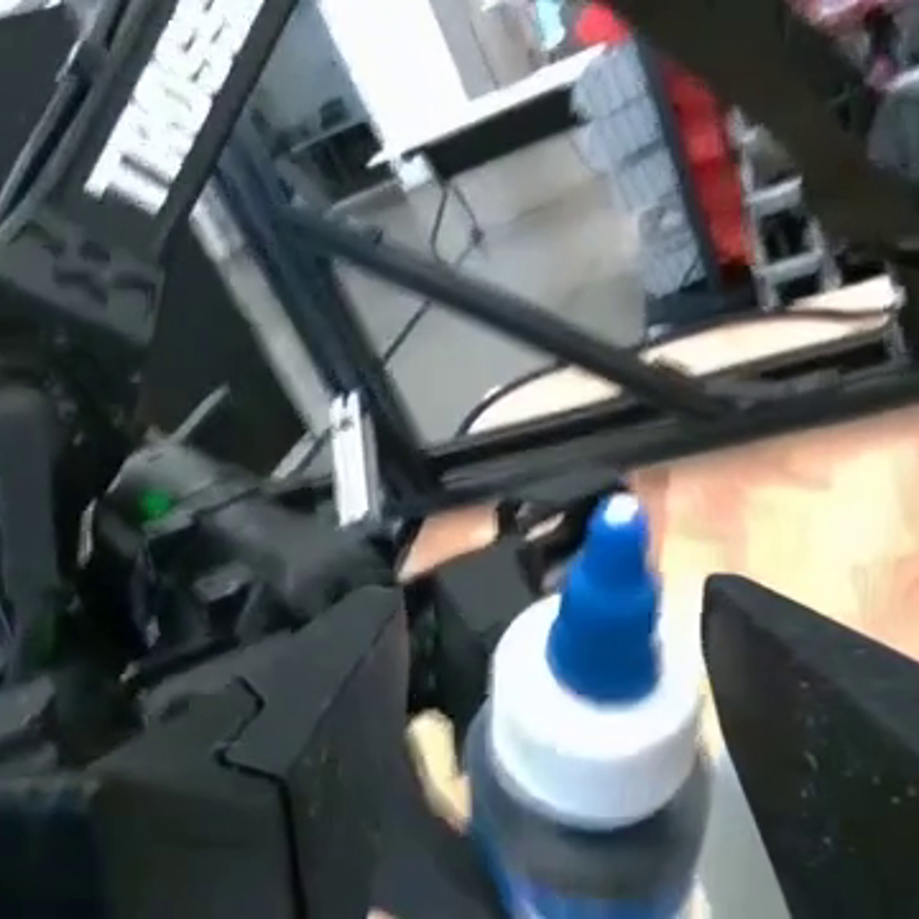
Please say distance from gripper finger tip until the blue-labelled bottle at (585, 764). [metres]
0.021 m
